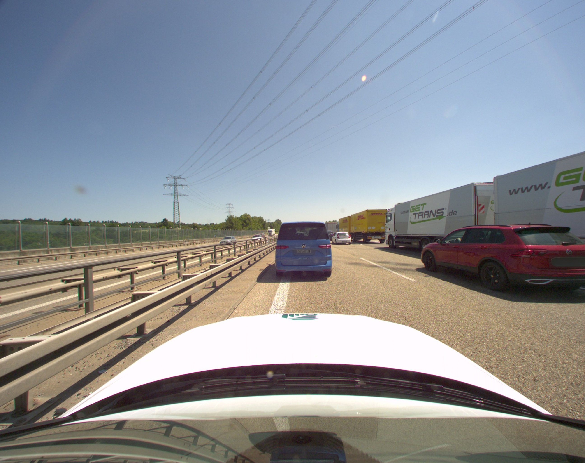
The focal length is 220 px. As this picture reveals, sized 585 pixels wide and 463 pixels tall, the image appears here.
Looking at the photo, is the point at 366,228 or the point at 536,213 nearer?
the point at 536,213

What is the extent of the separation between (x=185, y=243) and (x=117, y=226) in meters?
14.8

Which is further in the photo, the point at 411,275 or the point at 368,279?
the point at 411,275

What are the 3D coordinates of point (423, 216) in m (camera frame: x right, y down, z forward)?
(8.14, -0.90, 14.06)

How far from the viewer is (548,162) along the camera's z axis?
6976mm

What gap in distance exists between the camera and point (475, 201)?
9.85 m

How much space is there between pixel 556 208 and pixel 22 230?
1330 inches

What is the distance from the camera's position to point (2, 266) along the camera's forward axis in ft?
55.8

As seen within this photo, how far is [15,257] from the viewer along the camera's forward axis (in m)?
18.1

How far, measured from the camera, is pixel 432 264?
7888 millimetres

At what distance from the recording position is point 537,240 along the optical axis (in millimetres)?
4753

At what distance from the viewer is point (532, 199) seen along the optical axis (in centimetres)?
746

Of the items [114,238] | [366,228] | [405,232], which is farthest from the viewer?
[114,238]

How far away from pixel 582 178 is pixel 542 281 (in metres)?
4.15

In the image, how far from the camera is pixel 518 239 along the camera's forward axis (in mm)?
5006

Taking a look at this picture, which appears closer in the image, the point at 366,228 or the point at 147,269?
the point at 147,269

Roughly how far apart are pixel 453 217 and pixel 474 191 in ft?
5.30

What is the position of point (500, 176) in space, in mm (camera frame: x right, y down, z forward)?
(8103, -2084, 8679)

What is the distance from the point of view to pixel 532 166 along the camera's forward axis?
24.4 ft

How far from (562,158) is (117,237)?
38766 mm

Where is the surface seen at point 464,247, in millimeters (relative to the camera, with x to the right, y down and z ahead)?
(4870, 489, 6338)

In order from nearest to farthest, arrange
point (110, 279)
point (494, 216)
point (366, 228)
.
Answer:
point (110, 279), point (494, 216), point (366, 228)

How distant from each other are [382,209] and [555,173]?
1947 cm
